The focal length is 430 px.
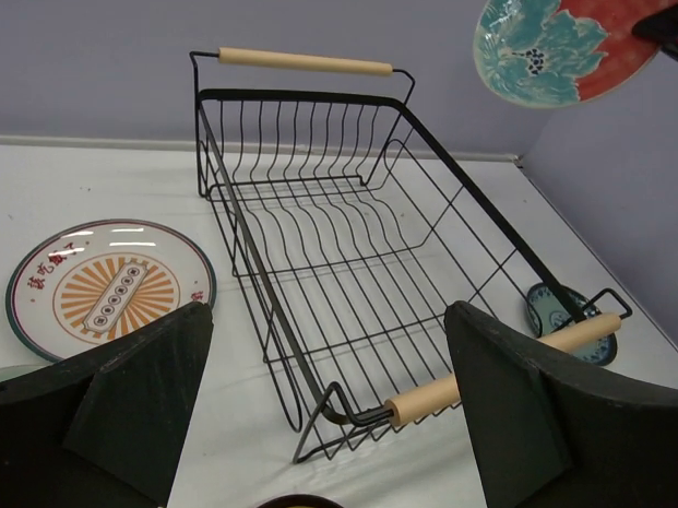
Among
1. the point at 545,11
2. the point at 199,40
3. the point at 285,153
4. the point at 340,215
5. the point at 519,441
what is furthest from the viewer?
the point at 285,153

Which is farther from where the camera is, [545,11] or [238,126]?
[238,126]

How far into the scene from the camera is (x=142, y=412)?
0.100m

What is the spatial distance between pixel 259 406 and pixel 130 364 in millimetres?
366

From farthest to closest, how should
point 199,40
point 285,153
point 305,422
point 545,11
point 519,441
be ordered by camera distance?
point 285,153, point 199,40, point 545,11, point 305,422, point 519,441

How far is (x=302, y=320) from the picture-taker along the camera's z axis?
1.708ft

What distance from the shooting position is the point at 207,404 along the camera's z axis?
42.1 centimetres

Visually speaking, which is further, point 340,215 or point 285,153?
point 285,153

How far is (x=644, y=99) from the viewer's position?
0.770m

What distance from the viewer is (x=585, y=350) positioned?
62.3 cm

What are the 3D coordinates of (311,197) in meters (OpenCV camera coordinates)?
(-0.043, -0.090, 0.683)

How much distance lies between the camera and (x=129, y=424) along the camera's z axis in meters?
0.094

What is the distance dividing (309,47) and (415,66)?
0.193 metres

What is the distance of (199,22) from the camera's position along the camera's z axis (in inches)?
22.12

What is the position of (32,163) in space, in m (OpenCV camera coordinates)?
(-0.401, -0.118, 0.561)

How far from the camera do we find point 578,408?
0.216 feet

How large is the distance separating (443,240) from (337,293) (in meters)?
0.232

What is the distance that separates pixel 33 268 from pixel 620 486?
1.734 feet

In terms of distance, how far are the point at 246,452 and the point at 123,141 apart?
19.12 inches

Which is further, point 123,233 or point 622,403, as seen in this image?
point 123,233

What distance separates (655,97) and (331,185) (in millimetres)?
603

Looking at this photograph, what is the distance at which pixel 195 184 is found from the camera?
62.4 centimetres

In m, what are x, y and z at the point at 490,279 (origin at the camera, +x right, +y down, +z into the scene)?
(0.234, 0.039, 0.654)
